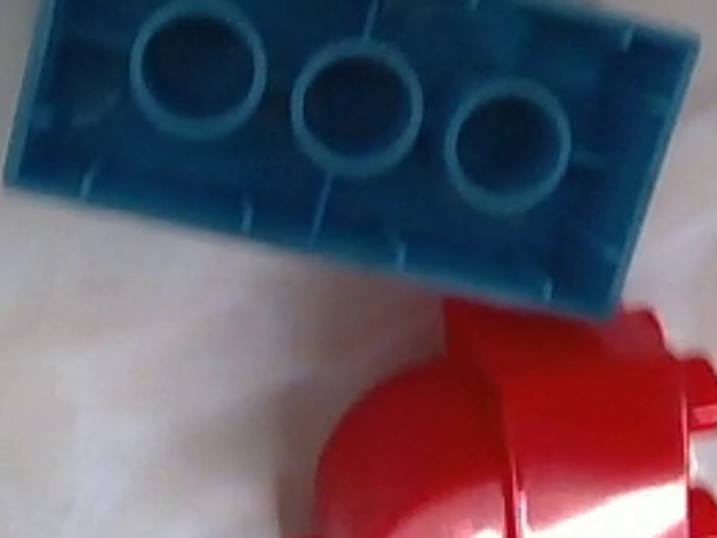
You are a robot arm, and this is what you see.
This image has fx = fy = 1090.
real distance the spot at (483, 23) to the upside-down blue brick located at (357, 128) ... 1.7 cm
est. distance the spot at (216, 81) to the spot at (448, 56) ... 2.3 cm
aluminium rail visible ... False
